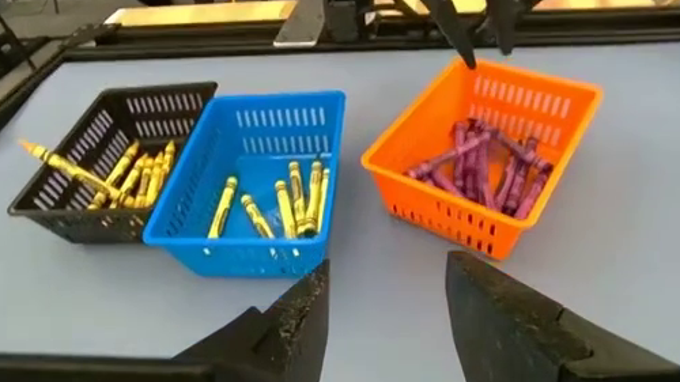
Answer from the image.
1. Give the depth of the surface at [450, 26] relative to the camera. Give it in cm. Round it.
23cm
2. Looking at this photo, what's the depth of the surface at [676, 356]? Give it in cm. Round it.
24cm
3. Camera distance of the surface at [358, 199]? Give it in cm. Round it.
34cm
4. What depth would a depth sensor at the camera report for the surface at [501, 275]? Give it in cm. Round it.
9cm
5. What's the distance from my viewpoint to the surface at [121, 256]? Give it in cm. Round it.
33cm
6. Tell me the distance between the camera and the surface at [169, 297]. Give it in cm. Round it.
30cm
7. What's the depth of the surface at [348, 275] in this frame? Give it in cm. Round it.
30cm
